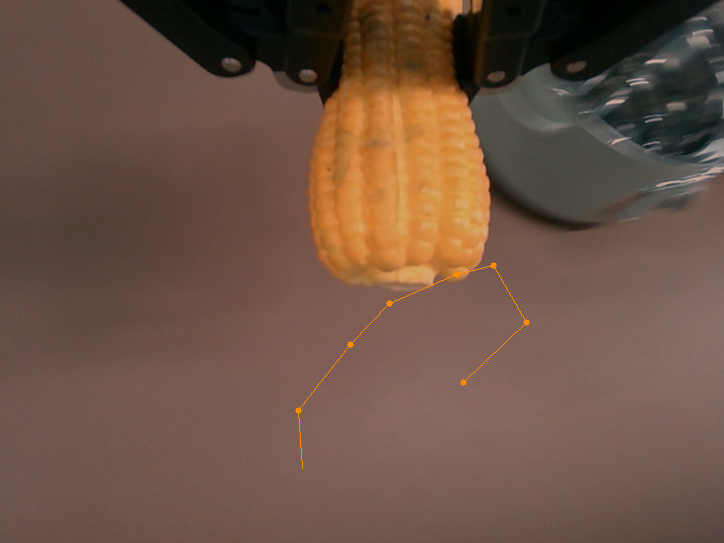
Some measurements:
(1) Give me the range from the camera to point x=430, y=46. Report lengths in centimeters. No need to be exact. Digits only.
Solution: 12
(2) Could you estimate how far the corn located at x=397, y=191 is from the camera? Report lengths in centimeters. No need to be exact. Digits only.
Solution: 11
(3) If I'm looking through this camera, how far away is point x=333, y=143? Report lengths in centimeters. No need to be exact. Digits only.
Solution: 12
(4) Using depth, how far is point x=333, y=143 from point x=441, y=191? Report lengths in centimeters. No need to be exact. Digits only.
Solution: 3
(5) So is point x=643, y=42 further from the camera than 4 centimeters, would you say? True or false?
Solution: true
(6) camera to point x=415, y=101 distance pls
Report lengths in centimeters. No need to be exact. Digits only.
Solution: 11
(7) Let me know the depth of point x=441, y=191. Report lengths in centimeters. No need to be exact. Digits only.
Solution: 11
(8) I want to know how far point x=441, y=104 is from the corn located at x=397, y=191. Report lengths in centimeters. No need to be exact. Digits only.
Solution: 3
